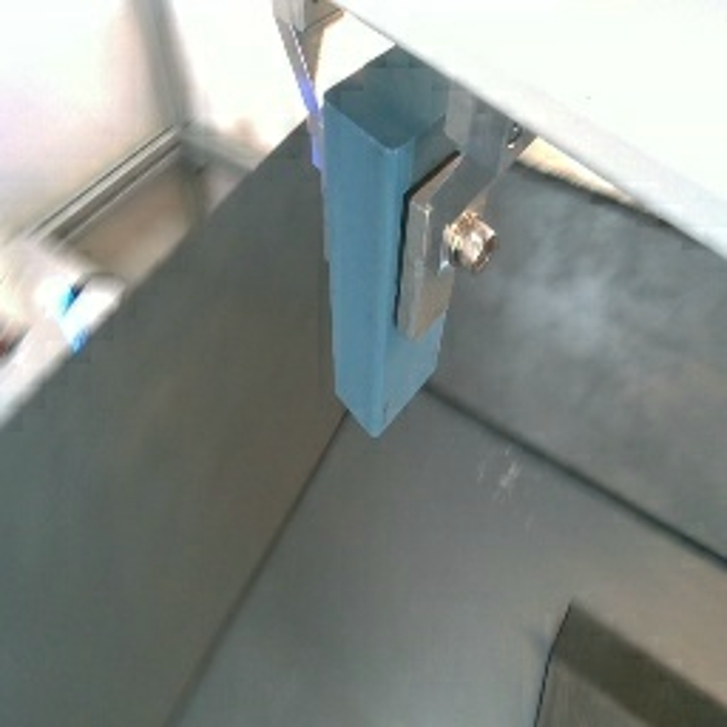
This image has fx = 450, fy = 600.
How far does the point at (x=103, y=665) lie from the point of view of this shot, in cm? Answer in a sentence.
Measured from the camera, the point at (x=103, y=665) is 31.8cm away.
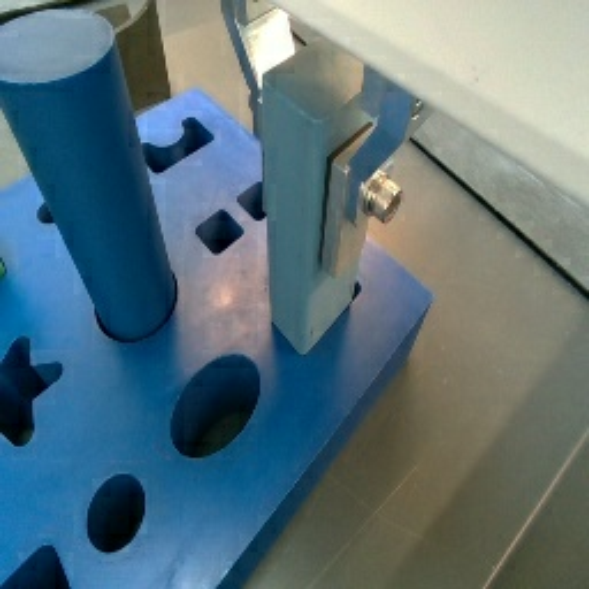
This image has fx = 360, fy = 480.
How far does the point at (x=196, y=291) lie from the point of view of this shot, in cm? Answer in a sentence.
Measured from the camera, the point at (x=196, y=291) is 19.8cm away.
